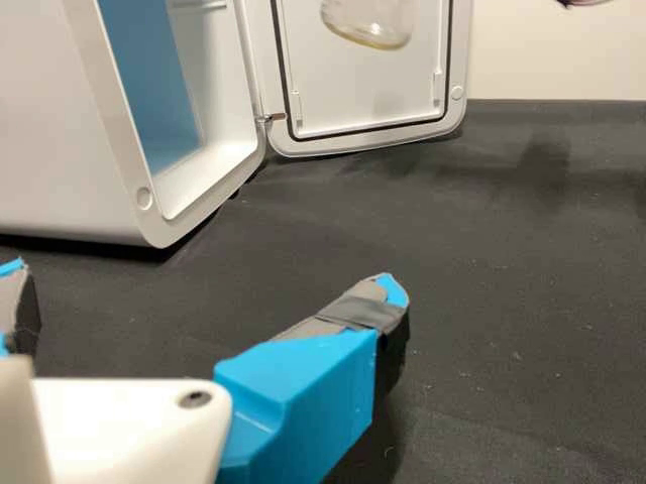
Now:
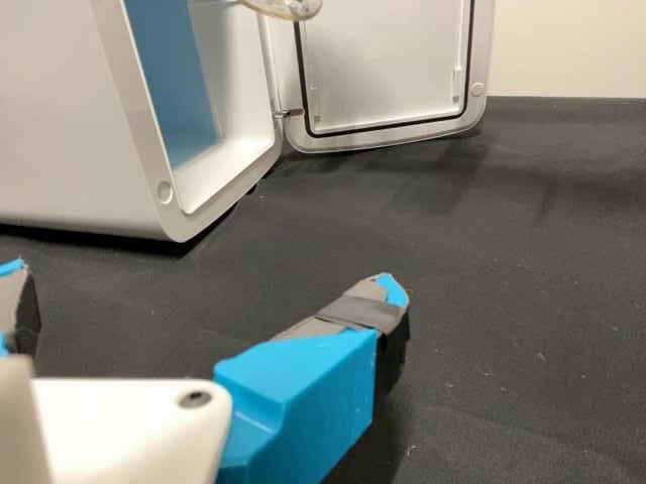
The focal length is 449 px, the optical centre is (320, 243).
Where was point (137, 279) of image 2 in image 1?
[118, 286]
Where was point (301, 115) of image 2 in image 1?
[283, 119]
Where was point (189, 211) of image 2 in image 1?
[170, 216]
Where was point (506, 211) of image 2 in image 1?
[485, 212]
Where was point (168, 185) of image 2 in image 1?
[147, 190]
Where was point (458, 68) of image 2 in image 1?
[438, 71]
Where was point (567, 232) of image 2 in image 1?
[544, 233]
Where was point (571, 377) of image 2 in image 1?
[546, 376]
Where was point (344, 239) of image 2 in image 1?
[326, 242]
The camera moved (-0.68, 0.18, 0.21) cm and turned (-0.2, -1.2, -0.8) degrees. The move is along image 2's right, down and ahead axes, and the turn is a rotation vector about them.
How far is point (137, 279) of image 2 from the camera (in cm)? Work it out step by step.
In image 1: (118, 286)
Lens distortion: small
Without the rotation = (118, 286) rotated by (0.2, 1.2, 0.8) degrees = (129, 281)
Parallax in x = 129 - 137 = -8 px, too small to triangulate
Estimated depth ≈ 35.7 cm
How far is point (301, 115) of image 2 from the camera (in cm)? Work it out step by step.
In image 1: (283, 119)
Lens distortion: small
Without the rotation = (283, 119) rotated by (0.2, 1.2, 0.8) degrees = (294, 117)
Parallax in x = 294 - 301 = -7 px, too small to triangulate
Estimated depth ≈ 54.0 cm
